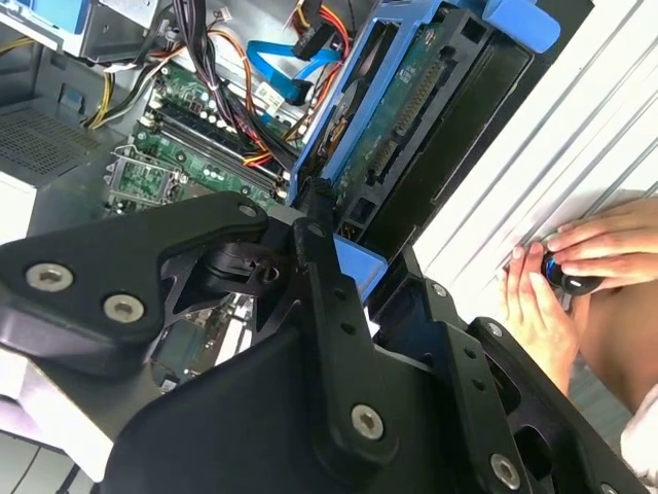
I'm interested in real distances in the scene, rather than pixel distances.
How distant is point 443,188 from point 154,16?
22.0 centimetres

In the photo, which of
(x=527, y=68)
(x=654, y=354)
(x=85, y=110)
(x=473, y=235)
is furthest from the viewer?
(x=654, y=354)

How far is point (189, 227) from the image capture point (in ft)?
0.301

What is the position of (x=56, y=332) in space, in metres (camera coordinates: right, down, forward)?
(-0.040, 0.013, 0.059)

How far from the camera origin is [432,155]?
120mm

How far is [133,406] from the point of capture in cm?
6.3

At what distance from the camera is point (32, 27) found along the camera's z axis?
0.240 m

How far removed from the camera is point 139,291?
69 millimetres

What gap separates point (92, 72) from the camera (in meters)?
0.398

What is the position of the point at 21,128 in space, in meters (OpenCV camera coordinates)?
(-0.262, -0.100, 0.346)

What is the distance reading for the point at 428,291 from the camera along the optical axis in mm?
121

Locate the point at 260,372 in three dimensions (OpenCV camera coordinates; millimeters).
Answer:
(-12, 22, 71)

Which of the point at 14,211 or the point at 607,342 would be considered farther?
the point at 607,342

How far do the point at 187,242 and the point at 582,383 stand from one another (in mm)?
2045

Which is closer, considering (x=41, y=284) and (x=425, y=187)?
(x=41, y=284)

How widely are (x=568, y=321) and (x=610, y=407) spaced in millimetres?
1740

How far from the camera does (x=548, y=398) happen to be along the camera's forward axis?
95 millimetres

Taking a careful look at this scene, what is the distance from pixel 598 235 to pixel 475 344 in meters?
0.422

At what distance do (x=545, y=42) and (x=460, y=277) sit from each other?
437 millimetres

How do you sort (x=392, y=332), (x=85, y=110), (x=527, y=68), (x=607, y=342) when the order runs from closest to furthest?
1. (x=527, y=68)
2. (x=392, y=332)
3. (x=85, y=110)
4. (x=607, y=342)

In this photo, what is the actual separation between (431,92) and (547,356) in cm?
49.2

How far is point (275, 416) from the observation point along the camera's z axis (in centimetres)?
6.5

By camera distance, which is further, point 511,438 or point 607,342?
point 607,342
